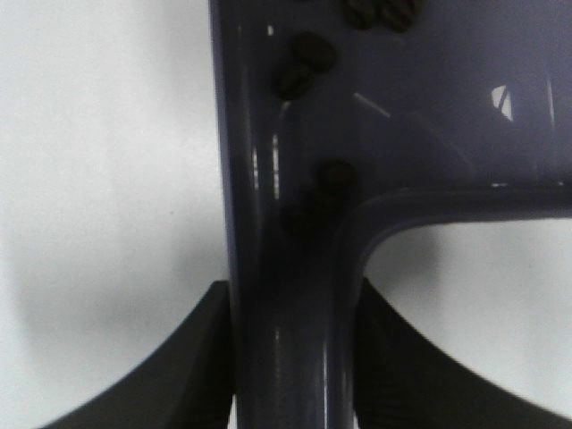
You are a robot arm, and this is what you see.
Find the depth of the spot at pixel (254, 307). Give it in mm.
124 mm.

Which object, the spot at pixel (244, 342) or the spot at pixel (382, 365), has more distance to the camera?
The spot at pixel (244, 342).

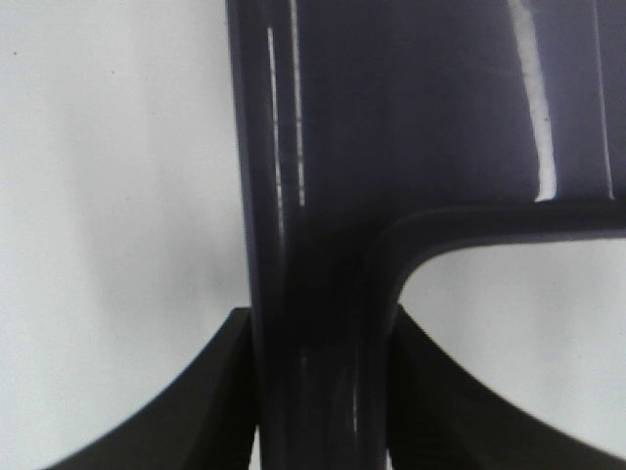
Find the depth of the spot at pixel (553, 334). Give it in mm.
175 mm.

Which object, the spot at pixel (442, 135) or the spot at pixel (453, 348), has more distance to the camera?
The spot at pixel (453, 348).

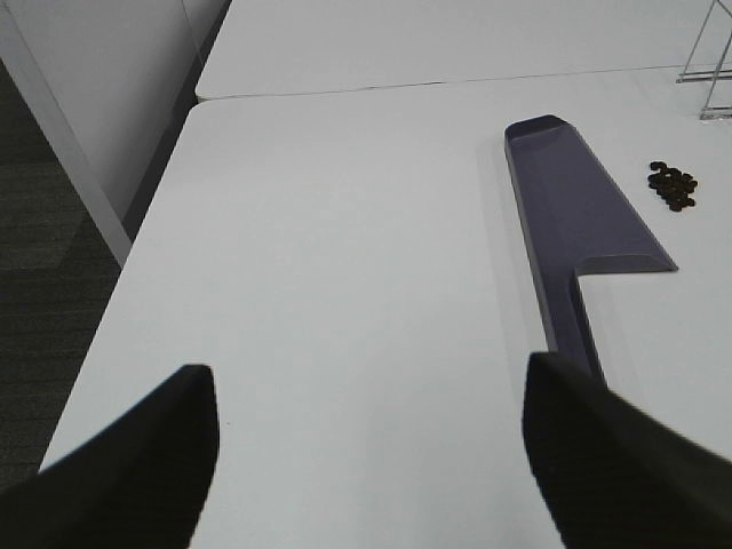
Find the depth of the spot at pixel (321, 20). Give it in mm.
793 mm.

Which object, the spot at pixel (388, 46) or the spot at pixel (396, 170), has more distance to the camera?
The spot at pixel (388, 46).

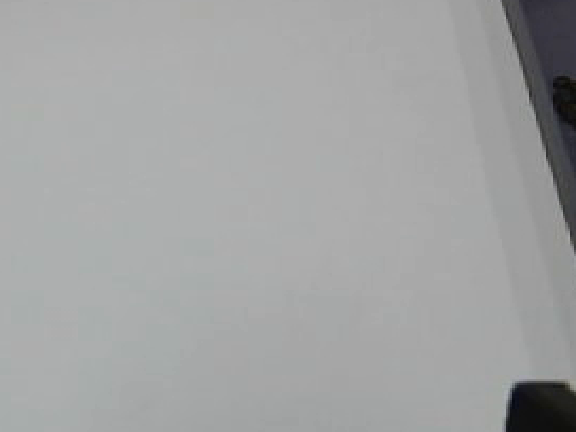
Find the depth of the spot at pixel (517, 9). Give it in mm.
564 mm.

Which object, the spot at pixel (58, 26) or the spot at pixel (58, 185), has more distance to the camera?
The spot at pixel (58, 26).

